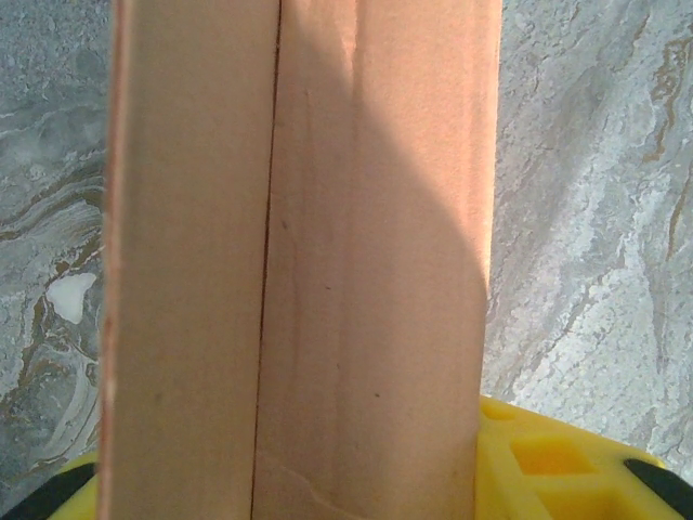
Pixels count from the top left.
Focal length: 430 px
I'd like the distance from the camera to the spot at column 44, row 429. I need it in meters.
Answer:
0.172 m
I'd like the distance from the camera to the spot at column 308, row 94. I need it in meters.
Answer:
0.067 m
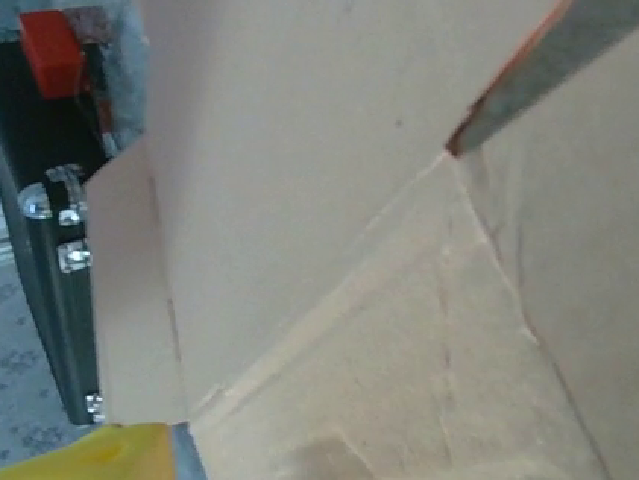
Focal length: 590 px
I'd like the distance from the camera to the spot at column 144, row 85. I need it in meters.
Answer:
0.298 m
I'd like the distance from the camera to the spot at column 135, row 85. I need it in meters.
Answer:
0.311 m
